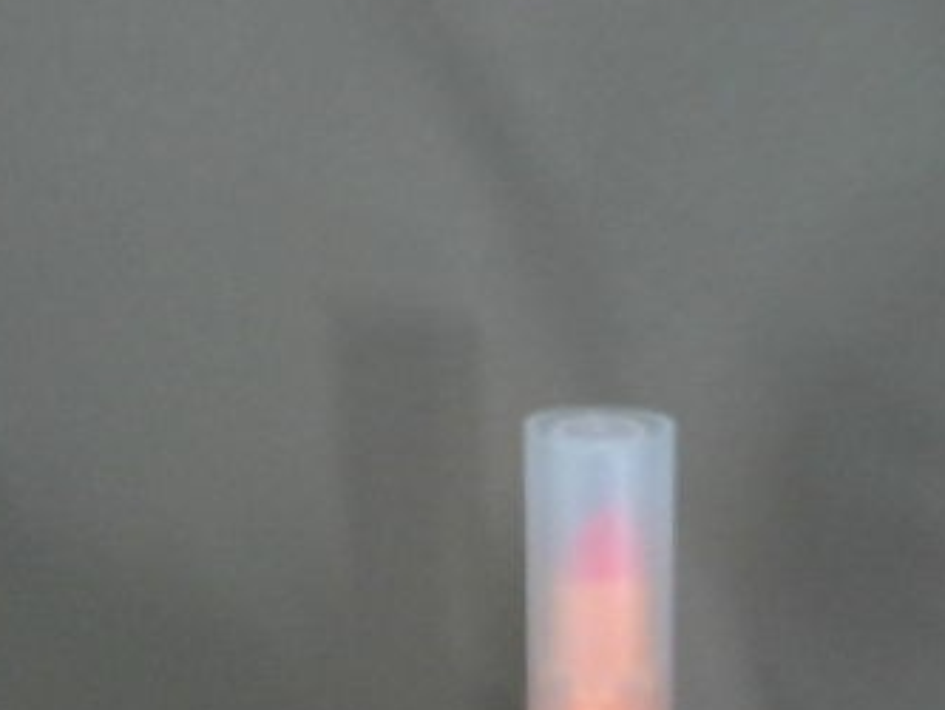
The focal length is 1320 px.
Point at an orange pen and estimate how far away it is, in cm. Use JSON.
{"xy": [600, 464], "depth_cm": 14.2}
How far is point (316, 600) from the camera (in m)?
0.191
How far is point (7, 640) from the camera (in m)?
0.187
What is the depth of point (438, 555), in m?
0.192
